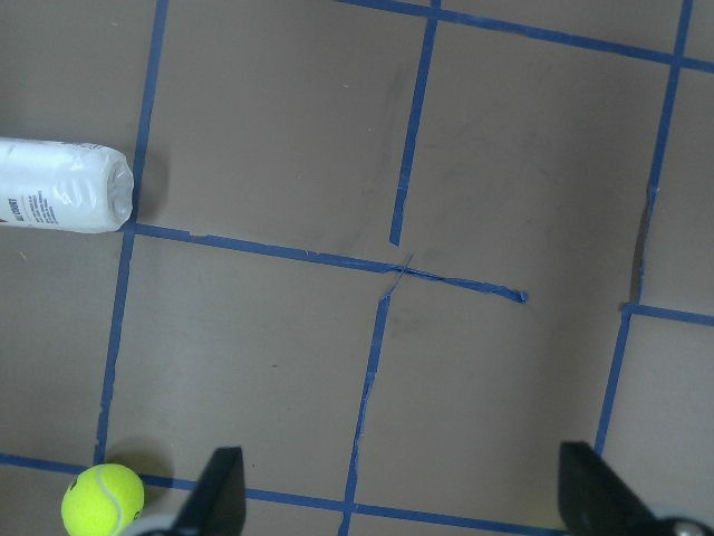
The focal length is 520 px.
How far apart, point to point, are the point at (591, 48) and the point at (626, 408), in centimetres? approx. 35.1 cm
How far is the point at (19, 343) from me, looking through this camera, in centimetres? approx. 48.6 cm
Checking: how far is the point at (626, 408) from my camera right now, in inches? approx. 20.4 in
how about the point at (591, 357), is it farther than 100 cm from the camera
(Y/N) N
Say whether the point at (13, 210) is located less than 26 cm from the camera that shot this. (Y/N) N
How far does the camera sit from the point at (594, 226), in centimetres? approx. 49.8 cm
